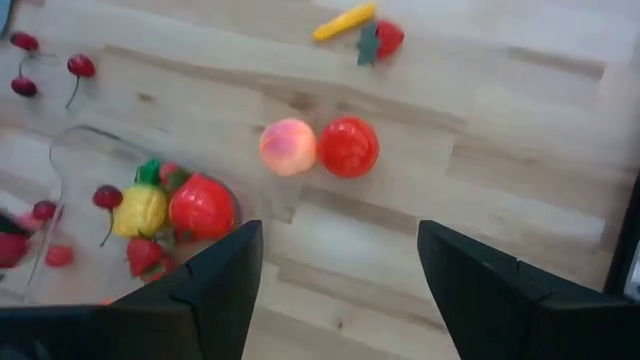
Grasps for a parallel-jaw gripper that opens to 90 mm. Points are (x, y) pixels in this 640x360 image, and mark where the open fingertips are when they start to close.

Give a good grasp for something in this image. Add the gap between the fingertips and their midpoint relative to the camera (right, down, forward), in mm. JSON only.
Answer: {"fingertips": [[60, 235], [66, 274]], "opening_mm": 44, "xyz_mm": [-288, 85, 365]}

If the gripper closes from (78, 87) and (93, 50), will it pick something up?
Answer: Yes

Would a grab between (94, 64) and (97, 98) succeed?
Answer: No

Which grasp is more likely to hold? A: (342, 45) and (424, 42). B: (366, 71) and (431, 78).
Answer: A

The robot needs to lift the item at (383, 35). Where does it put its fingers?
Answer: [[371, 71], [386, 19]]

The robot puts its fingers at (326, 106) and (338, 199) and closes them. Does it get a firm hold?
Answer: Yes

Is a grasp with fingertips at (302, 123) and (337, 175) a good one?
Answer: No

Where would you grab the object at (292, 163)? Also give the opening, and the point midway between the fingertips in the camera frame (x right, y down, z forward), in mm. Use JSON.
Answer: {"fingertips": [[321, 184], [322, 116]], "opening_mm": 65, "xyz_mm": [3, -28, 311]}

